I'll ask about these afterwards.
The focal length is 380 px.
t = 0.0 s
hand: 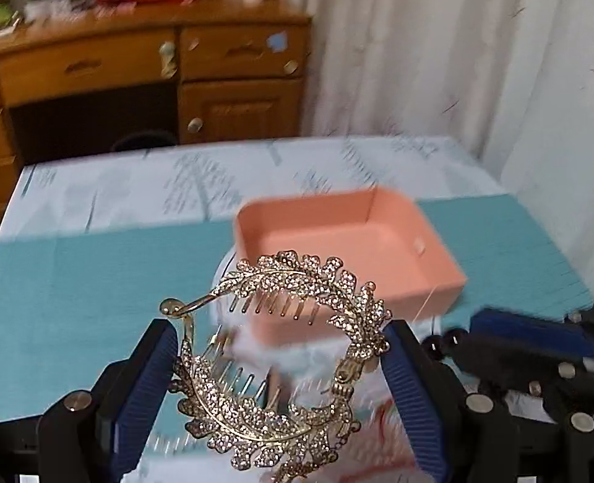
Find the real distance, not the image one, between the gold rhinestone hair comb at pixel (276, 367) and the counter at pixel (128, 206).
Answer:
That's roughly 23.6 centimetres.
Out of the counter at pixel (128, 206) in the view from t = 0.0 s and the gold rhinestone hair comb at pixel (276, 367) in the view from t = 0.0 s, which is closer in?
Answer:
It looks like the gold rhinestone hair comb is nearer.
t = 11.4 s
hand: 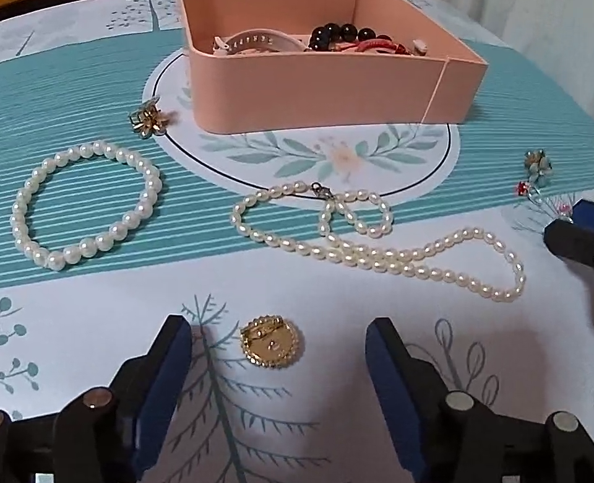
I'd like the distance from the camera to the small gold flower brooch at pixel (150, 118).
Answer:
The depth is 18.3 centimetres.
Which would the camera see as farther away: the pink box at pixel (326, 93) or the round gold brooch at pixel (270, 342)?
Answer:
The more distant is the pink box.
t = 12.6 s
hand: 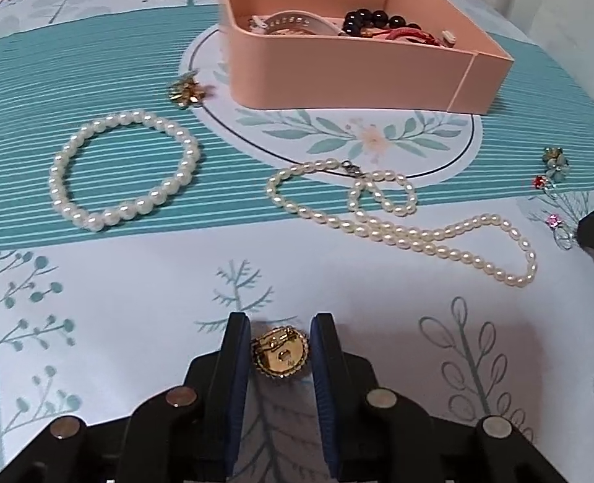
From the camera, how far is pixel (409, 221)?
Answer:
17.2 centimetres, roughly.
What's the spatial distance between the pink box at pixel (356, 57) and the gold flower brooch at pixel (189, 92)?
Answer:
Straight line: 9.1 centimetres.
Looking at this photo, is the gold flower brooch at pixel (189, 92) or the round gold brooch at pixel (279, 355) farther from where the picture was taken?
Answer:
It's the gold flower brooch.
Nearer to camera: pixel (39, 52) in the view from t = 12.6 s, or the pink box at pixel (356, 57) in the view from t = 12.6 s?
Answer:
That would be the pink box at pixel (356, 57) in the view from t = 12.6 s.
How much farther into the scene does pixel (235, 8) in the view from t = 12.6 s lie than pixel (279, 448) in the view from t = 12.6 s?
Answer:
Close to 13.2 centimetres.
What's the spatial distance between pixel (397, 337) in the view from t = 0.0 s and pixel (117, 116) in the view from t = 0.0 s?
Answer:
Around 103.7 centimetres, point to point.
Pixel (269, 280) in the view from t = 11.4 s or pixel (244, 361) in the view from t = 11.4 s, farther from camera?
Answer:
Pixel (269, 280) in the view from t = 11.4 s is deeper.
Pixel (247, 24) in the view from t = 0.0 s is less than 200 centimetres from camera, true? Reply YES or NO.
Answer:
YES
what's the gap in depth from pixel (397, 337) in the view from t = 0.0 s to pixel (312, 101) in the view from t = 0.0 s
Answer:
Roughly 89.7 centimetres farther from the camera.
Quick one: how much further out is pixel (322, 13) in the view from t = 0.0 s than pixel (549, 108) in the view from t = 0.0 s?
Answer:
About 45.1 centimetres.
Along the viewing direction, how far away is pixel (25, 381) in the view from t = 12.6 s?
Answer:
I'd estimate 10.6 centimetres.
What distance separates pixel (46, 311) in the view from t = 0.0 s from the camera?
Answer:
Pixel (46, 311) in the view from t = 0.0 s sits about 27.6 centimetres away.
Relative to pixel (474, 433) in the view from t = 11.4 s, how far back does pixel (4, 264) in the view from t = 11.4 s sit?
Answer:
6.1 centimetres farther.
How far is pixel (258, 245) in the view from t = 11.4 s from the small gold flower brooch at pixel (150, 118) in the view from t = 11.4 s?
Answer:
My estimate is 9.5 centimetres.
